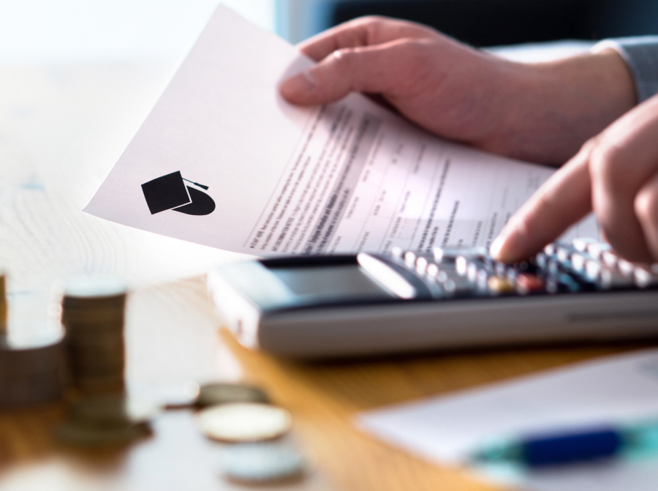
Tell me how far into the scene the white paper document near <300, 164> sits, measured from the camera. 55.3cm
